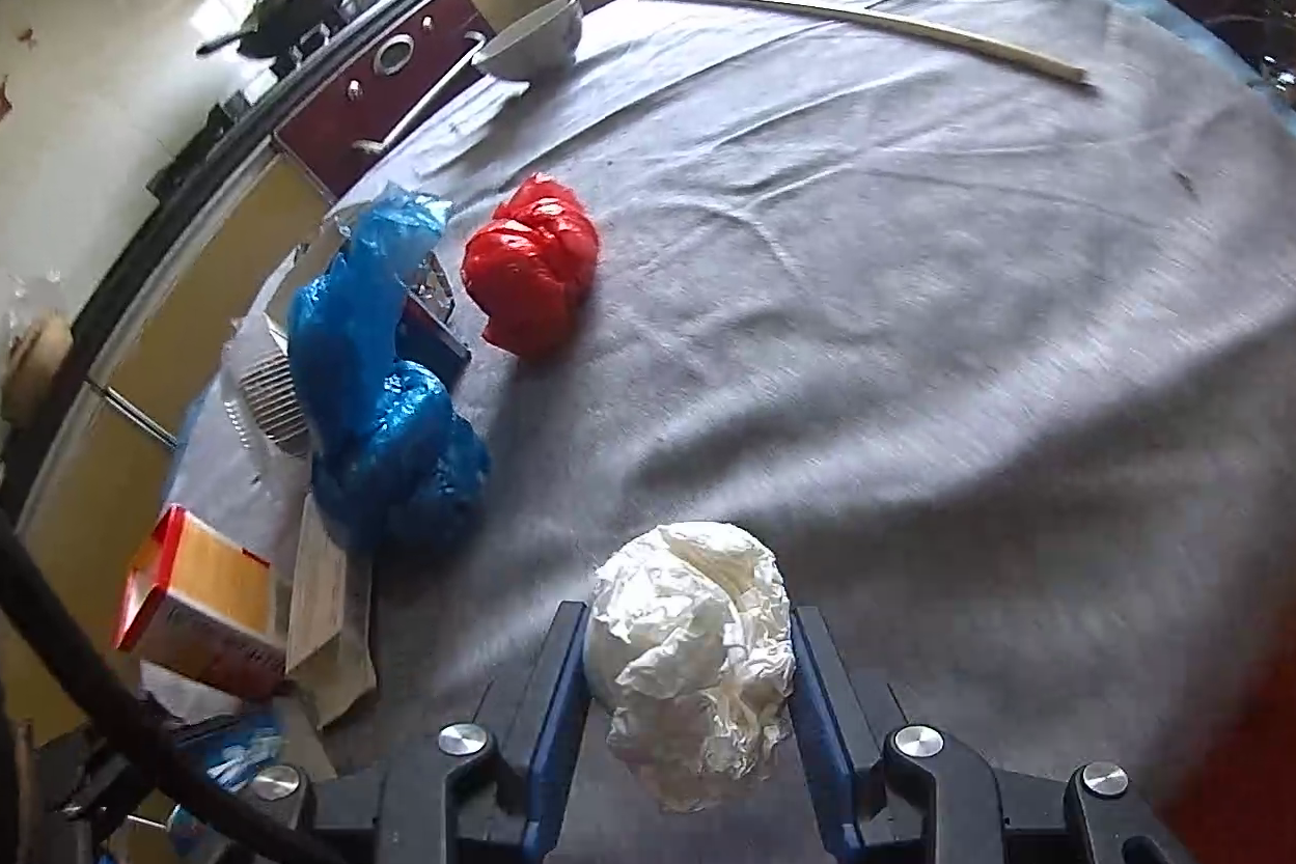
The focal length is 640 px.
(1) Locate the grey-clothed round table and estimate the distance from the camera (inches). It may not be in the frame, in which case answer "can't see it".
Solution: x=932, y=291, 7 in
(2) Point to a blue plastic bag, then give the depth in inches. It may not be in the frame, in which case answer "can't see it".
Solution: x=380, y=437, 8 in
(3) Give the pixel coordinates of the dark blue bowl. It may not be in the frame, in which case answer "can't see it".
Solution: can't see it
(4) Measured side to side, is the crumpled white wad larger than 0.89 in? It may not be in the frame, in which case answer "can't see it".
Solution: yes
(5) At which pixel can you see a bowl, and how far away, in inches? It may not be in the frame, in which case answer "can't see it".
Solution: x=531, y=35, 18 in
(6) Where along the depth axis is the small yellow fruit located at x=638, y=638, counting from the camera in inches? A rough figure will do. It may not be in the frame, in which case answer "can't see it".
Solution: can't see it
